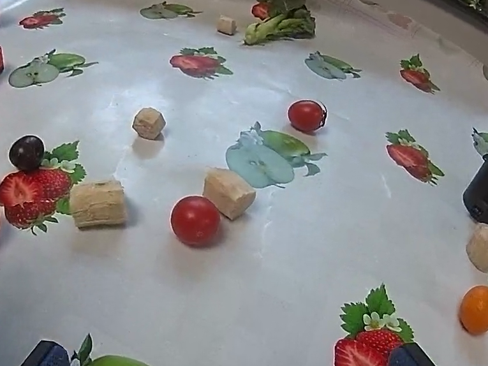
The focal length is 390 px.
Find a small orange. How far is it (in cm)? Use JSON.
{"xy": [480, 309], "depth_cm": 24.0}
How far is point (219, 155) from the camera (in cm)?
32.6
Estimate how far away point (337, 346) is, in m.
0.232
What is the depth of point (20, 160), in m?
0.264
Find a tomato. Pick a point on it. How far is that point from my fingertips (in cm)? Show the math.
Where the fingertips would meet: at (229, 341), depth: about 12.9 cm
Tomato: at (194, 220), depth: about 24.8 cm
Ahead = object depth - fingertip depth = 24.8 - 12.9 = 11.9 cm
Right of the fingertips: about -2.1 cm
Down from the fingertips: about -4.5 cm
Distance = sqrt(ahead^2 + right^2 + down^2) = sqrt(11.9^2 + (-2.1)^2 + (-4.5)^2) = 12.9 cm
